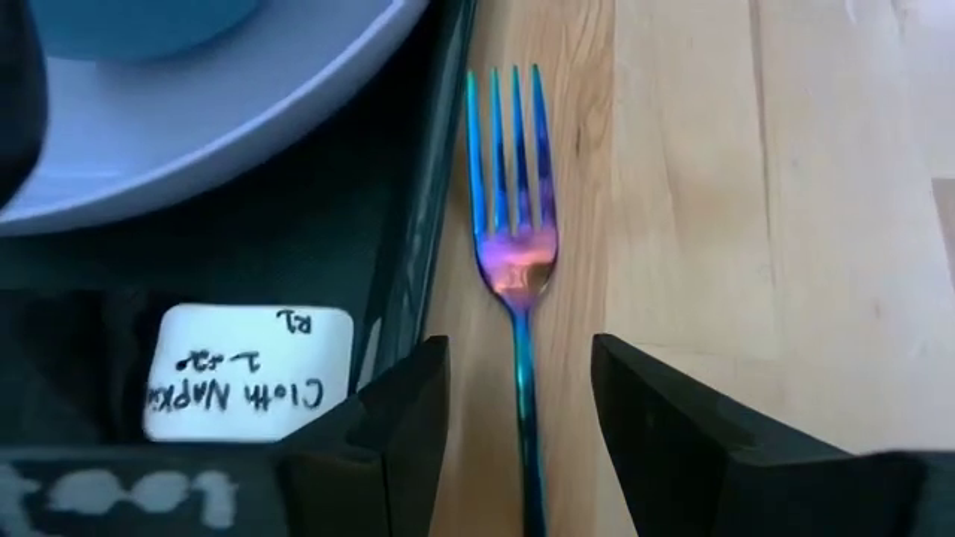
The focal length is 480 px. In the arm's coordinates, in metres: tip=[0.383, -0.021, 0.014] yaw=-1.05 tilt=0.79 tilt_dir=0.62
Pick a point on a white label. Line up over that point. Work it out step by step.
White label: pixel (248, 394)
Spot straight below the gripper: (527, 373)
Offset right in the picture ≈ -0.064 m
Offset up in the picture ≈ -0.007 m
Picture right, in the arm's axes = (cos(yaw), sin(yaw)) = (cos(-1.05), sin(-1.05)) = (0.498, -0.867)
Picture up, in the arm's axes = (-sin(yaw), cos(yaw)) = (0.867, 0.498)
Move = offset right * picture right + offset up * picture up = -0.064 * (0.498, -0.867) + (-0.007) * (0.867, 0.498) = (-0.038, 0.052) m
New position = tip + move = (0.383, -0.021) + (-0.038, 0.052) = (0.345, 0.031) m
Distance to move = sqrt((-0.038)^2 + 0.052^2) = 0.064 m
Lined up to begin with (within 0.02 m)? 0.064 >= 0.02, so no
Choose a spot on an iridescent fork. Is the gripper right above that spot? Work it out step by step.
Iridescent fork: pixel (520, 284)
Spot straight below the gripper: (527, 373)
Offset right in the picture ≈ 0.000 m
Offset up in the picture ≈ 0.023 m
Picture right, in the arm's axes = (cos(yaw), sin(yaw)) = (cos(-1.05), sin(-1.05)) = (0.498, -0.867)
Picture up, in the arm's axes = (-sin(yaw), cos(yaw)) = (0.867, 0.498)
Move = offset right * picture right + offset up * picture up = 0.000 * (0.498, -0.867) + 0.023 * (0.867, 0.498) = (0.020, 0.011) m
New position = tip + move = (0.383, -0.021) + (0.020, 0.011) = (0.403, -0.010) m
Distance to move = sqrt(0.020^2 + 0.011^2) = 0.023 m
Lined up (within 0.02 m)? 0.023 >= 0.02, so no
